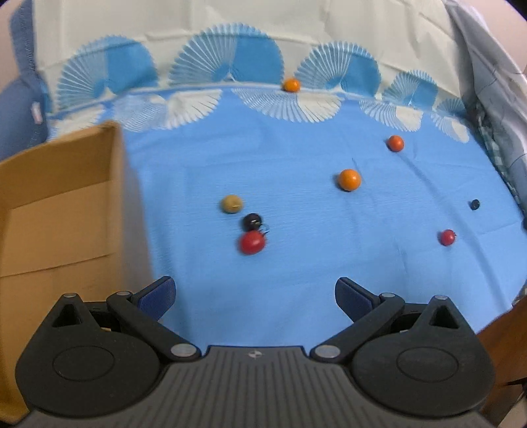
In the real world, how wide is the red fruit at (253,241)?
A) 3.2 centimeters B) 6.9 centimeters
A
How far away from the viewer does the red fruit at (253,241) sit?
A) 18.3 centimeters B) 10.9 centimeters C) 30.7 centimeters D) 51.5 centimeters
C
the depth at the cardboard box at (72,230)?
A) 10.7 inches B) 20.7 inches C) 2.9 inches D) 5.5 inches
A
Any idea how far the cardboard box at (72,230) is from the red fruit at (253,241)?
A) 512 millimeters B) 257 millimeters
B
